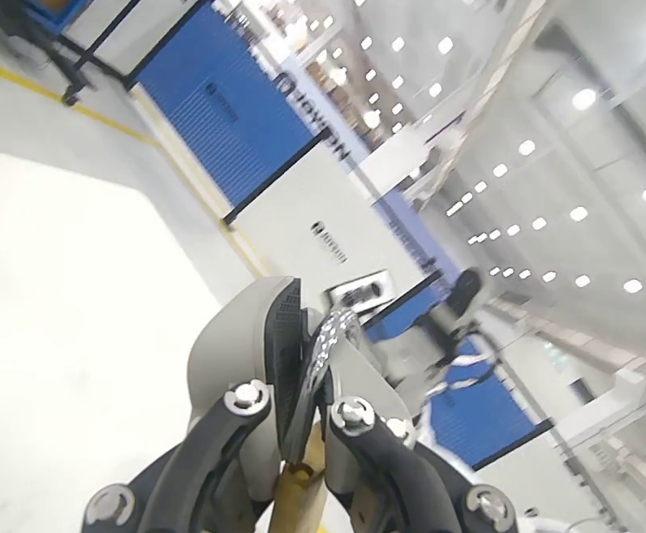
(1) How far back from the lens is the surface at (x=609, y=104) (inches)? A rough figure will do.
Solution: 170in
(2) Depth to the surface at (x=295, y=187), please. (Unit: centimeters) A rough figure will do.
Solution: 330cm
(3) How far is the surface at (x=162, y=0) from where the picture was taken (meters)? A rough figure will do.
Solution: 3.17m
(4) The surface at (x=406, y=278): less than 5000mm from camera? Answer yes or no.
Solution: yes
